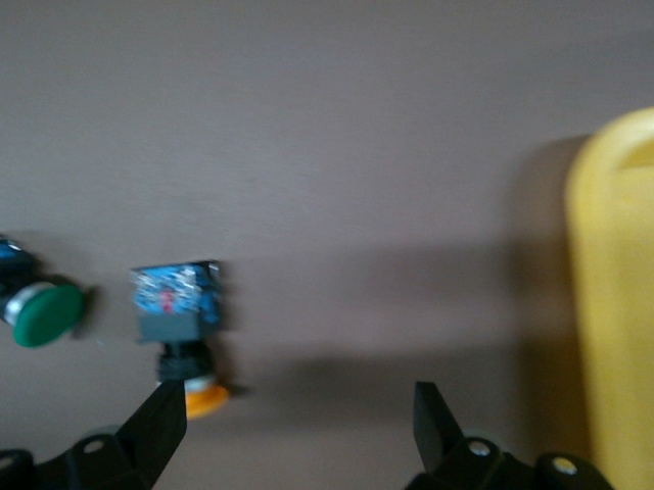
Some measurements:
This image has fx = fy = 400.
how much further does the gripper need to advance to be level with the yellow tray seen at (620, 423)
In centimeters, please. around 0.7 cm
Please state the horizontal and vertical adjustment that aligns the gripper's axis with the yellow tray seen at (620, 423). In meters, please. right by 0.141 m, down by 0.020 m
